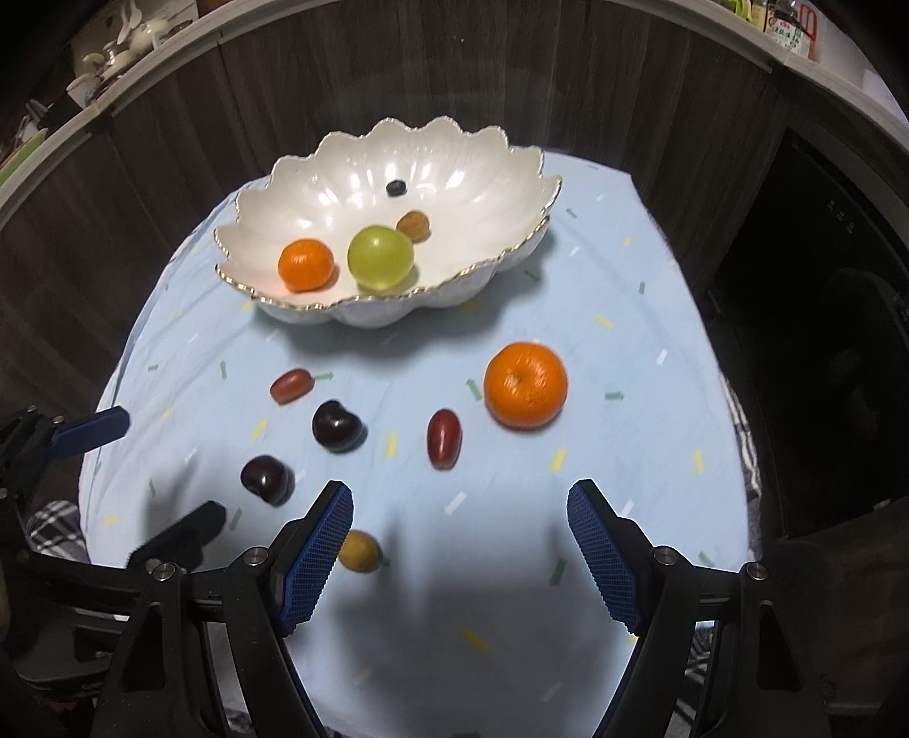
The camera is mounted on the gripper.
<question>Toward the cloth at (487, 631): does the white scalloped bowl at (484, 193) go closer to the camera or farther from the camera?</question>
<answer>closer</answer>
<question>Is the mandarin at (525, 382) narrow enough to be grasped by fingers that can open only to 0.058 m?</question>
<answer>yes</answer>
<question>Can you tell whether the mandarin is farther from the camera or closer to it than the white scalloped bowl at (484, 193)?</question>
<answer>closer</answer>
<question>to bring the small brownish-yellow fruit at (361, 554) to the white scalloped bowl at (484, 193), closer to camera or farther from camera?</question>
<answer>farther</answer>
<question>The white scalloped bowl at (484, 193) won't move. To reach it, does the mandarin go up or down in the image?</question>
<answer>up</answer>
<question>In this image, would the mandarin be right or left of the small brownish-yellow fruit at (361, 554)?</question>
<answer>right</answer>
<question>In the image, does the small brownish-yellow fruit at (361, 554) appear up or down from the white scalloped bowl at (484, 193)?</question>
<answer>down</answer>
